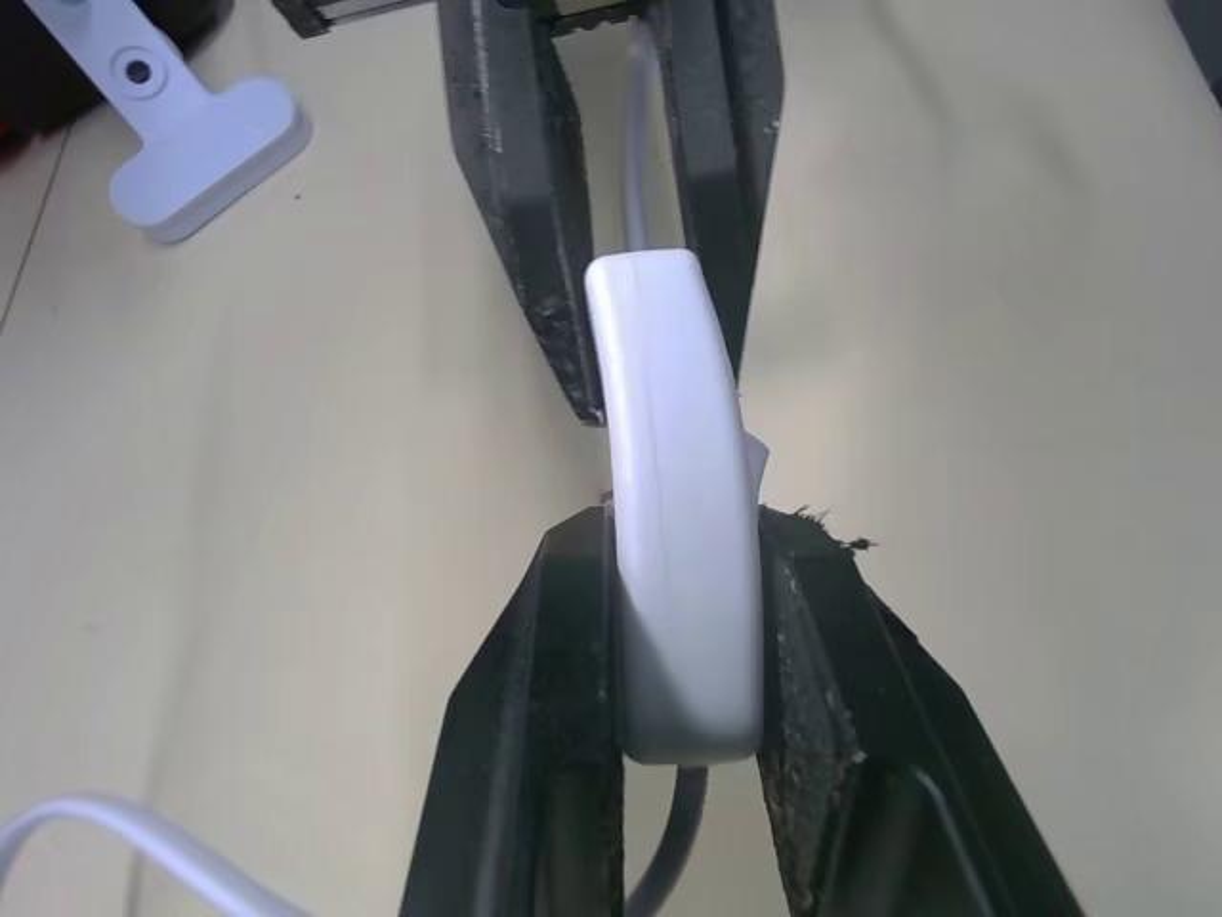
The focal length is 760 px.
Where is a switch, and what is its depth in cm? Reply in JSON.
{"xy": [673, 553], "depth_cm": 7.3}
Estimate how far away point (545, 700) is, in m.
0.063
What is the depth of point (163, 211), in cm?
25.5
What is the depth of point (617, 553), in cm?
7.5
